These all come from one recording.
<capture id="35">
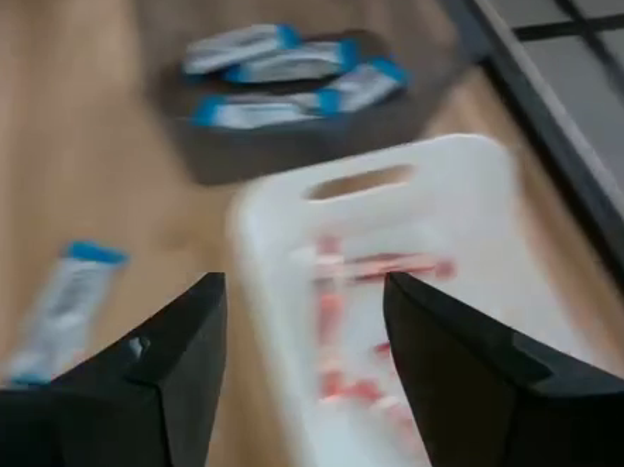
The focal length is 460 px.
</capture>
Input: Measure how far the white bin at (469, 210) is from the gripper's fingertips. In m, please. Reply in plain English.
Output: 0.173 m.
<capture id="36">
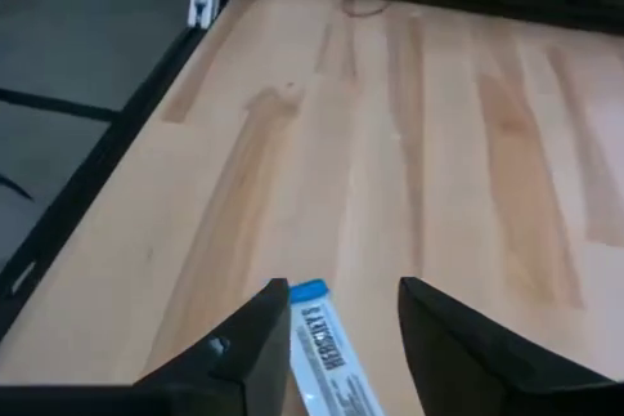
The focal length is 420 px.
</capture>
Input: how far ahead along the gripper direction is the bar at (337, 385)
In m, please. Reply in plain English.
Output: Looks like 0.044 m.
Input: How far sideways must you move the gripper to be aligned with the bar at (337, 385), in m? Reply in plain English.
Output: I'd say 0.001 m left.
